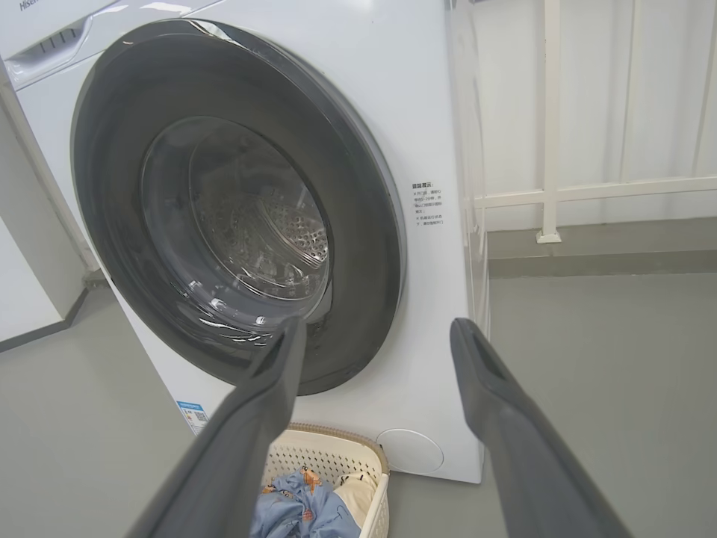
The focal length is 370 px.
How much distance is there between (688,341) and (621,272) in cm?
35.0

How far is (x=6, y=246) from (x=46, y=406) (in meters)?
0.786

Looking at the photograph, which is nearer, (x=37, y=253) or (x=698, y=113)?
(x=698, y=113)

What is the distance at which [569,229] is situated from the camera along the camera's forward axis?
4.304ft

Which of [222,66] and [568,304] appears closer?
[222,66]

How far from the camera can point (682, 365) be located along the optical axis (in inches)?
28.33

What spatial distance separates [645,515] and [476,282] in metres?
0.425

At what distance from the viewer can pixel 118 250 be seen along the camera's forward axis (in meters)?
0.561

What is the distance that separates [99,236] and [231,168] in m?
0.239

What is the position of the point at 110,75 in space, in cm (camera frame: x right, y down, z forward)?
(-27.8, -21.6, 42.4)

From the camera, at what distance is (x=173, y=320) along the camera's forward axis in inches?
23.04

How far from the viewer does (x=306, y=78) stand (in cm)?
34.6

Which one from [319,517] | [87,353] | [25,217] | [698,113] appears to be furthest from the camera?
[25,217]

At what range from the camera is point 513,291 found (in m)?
1.137

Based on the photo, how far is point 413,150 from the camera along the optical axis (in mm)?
379

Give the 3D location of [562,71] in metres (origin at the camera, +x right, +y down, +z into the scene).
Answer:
(0.597, -0.581, 1.100)

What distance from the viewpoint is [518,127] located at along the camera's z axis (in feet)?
3.924

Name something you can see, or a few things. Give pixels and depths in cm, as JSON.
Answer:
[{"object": "white railing", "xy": [547, 150], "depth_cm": 115.5}]
